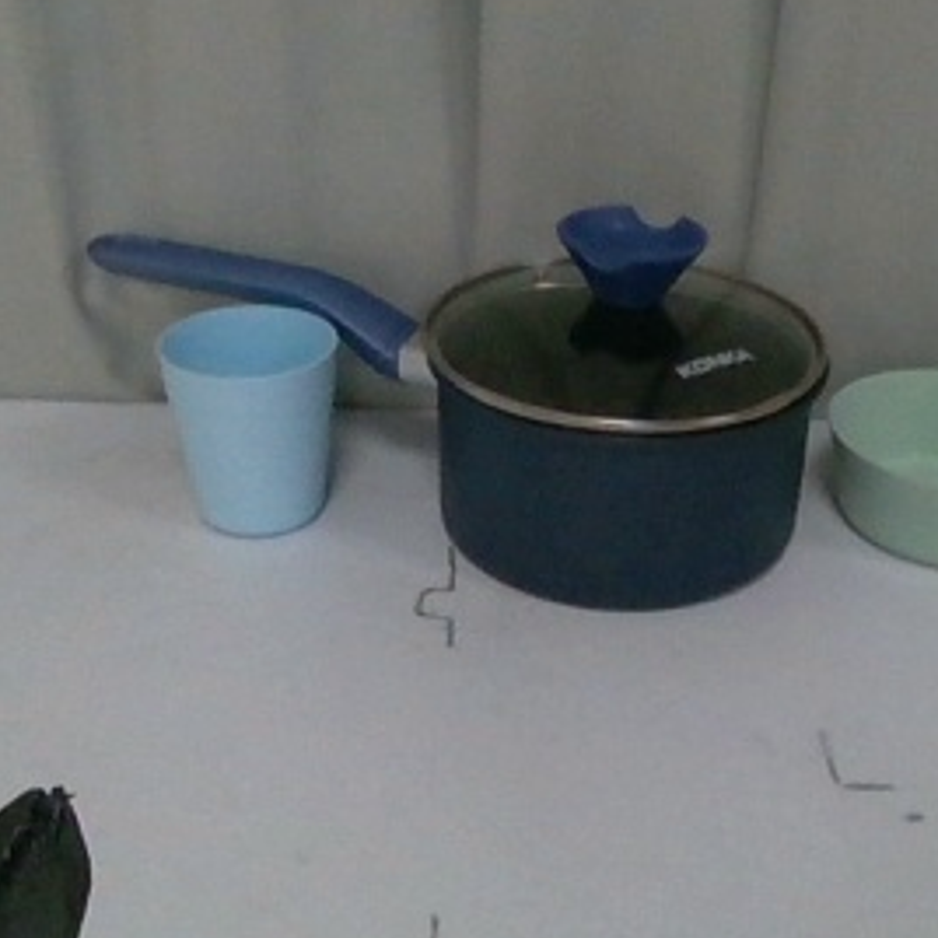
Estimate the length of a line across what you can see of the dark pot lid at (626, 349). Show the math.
Real size ≈ 16.3 cm
Edges: (428, 339), (823, 359)
Size in the image = √((823 − 428)² + (359 − 339)²) = 396 px
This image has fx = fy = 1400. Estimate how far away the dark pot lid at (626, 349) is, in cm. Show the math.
Distance = focal length × real size ÷ size in the image = 1400 × 16.3 ÷ 396 = 57.6 cm
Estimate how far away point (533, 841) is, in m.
0.470
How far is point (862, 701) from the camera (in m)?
0.536
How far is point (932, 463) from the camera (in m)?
0.678
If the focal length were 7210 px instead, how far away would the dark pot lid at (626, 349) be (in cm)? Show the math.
Distance = focal length × real size ÷ size in the image = 7210 × 16.3 ÷ 396 = 296.8 cm
